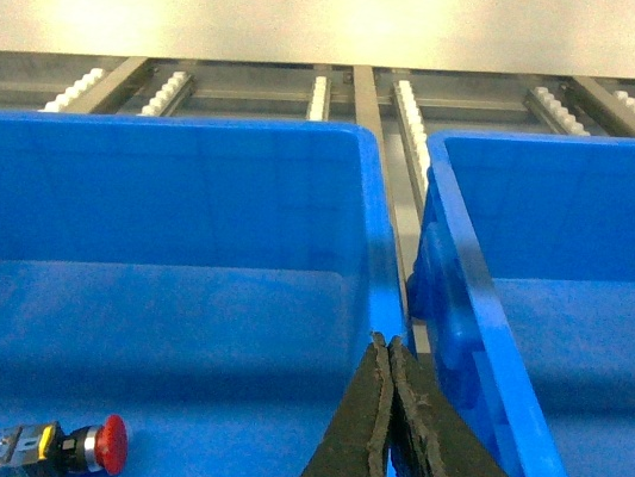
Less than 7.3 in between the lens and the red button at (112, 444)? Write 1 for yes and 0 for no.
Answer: 0
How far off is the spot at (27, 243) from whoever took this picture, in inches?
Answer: 19.0
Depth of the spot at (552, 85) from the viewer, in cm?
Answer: 98.5
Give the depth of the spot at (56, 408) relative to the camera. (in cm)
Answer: 37.6
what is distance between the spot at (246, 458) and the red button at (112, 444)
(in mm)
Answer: 90
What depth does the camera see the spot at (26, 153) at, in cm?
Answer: 41.8
